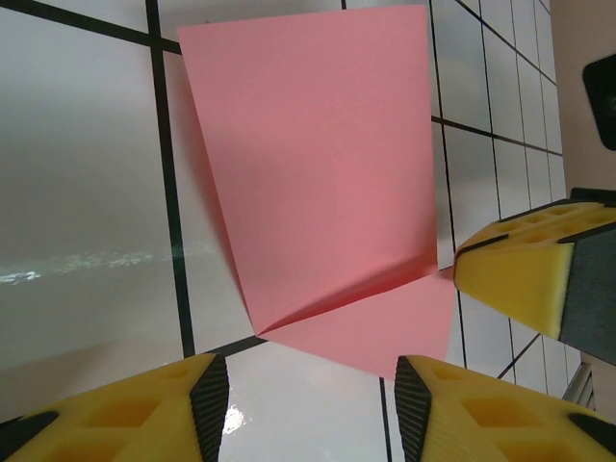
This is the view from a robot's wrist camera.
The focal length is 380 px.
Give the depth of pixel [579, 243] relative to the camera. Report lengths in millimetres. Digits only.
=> 127
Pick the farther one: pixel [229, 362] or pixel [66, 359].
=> pixel [229, 362]
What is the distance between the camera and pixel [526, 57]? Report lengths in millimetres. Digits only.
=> 430
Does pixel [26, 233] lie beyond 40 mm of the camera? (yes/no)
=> Yes.
